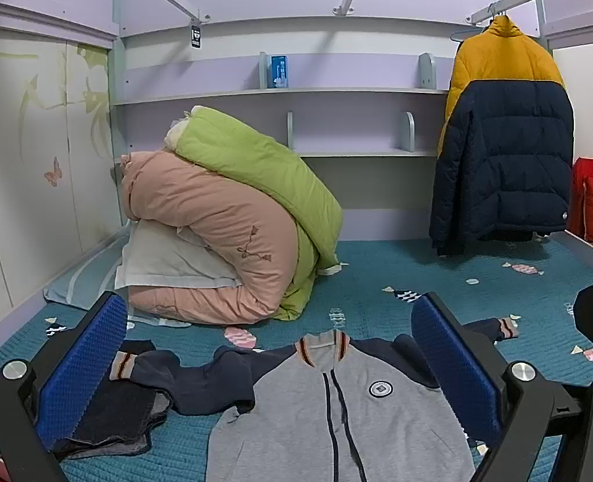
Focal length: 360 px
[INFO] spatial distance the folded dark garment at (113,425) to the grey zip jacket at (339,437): 40 cm
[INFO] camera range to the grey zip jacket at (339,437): 58 cm
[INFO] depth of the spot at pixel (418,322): 11 cm
